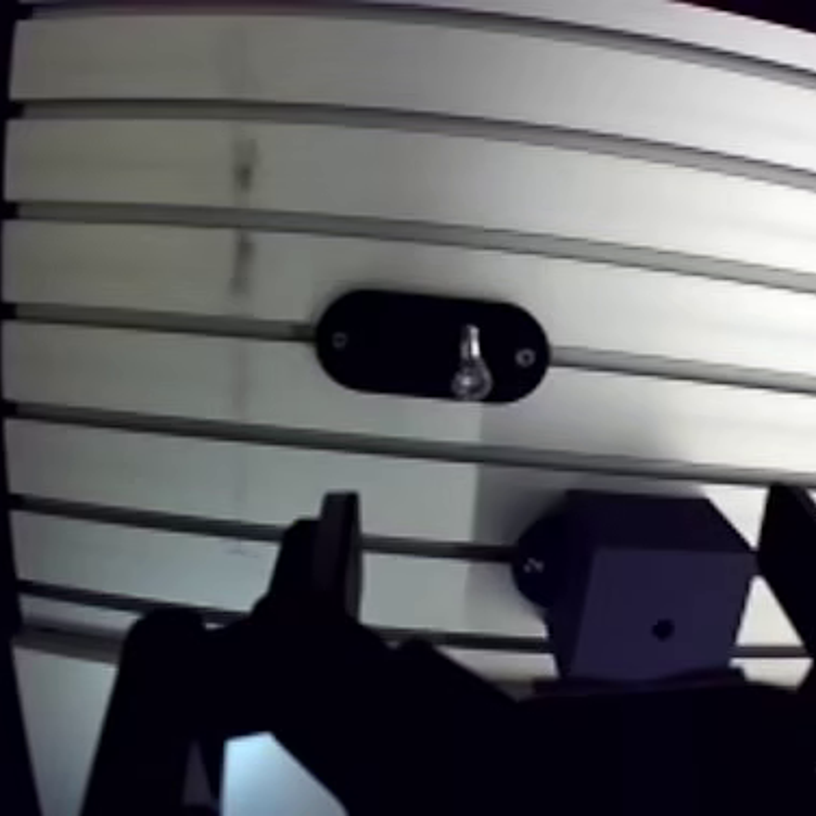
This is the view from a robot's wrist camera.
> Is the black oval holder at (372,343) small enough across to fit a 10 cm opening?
Yes.
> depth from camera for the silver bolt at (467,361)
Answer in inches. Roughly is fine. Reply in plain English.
The distance between the lens and the silver bolt at (467,361) is 14 in.
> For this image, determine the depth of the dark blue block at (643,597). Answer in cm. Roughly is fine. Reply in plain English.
The dark blue block at (643,597) lies at roughly 33 cm from the camera.
